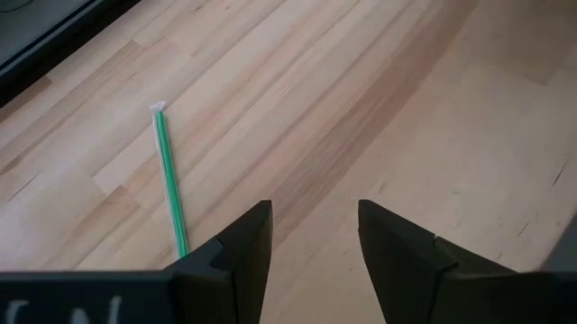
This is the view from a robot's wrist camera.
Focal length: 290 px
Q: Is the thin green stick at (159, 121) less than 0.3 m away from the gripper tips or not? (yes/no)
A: yes
